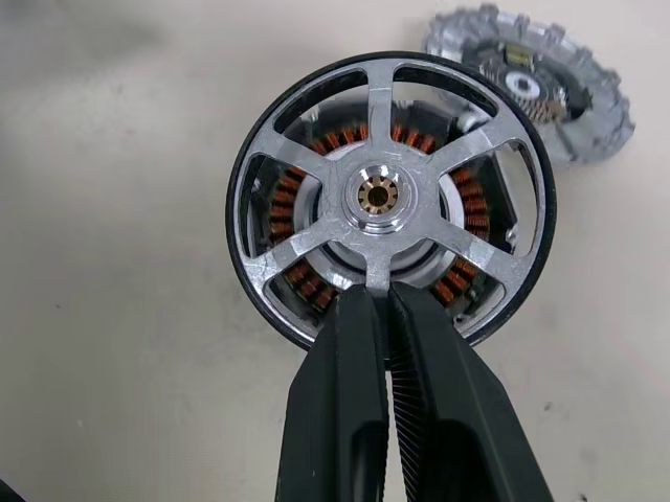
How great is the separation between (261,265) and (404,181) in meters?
0.041

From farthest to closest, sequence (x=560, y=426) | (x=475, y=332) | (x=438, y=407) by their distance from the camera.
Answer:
(x=560, y=426) → (x=475, y=332) → (x=438, y=407)

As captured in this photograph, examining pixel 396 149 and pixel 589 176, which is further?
pixel 589 176

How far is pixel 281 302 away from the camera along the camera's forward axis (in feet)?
0.344

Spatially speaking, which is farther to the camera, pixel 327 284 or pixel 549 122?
pixel 549 122

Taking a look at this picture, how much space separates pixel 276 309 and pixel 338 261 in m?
0.020

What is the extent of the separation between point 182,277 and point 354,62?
96mm

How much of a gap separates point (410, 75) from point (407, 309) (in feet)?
0.206

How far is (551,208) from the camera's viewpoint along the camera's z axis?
0.095 m

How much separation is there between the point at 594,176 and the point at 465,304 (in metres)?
0.108

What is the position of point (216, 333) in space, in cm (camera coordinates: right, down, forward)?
(-4.1, 2.9, 14.4)

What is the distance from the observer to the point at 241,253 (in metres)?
0.104

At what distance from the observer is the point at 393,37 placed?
193mm

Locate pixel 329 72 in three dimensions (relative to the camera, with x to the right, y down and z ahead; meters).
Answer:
(-0.001, -0.046, 0.106)

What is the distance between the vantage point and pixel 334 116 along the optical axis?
0.117 meters

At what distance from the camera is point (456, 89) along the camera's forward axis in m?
0.104

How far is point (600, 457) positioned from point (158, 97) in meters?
0.216

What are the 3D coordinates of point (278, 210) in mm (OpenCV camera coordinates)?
(-15, -12, 116)

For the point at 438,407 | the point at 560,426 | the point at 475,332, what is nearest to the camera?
the point at 438,407

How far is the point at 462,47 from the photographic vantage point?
173 mm

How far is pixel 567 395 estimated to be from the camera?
0.137m

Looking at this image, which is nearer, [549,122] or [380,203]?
[380,203]

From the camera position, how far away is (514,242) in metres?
0.115
